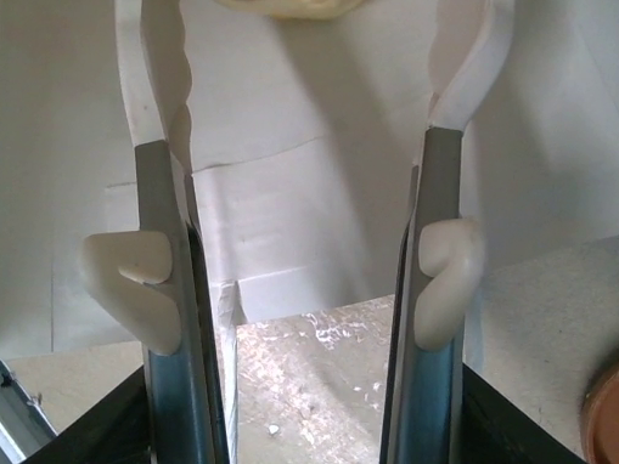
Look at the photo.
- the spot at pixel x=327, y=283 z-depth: 20.0 cm.
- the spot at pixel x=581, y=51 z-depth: 17.2 cm.
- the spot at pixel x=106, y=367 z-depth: 22.1 cm.
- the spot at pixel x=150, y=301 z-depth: 7.8 cm.
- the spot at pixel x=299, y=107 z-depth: 19.3 cm.
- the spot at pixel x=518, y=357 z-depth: 18.8 cm.
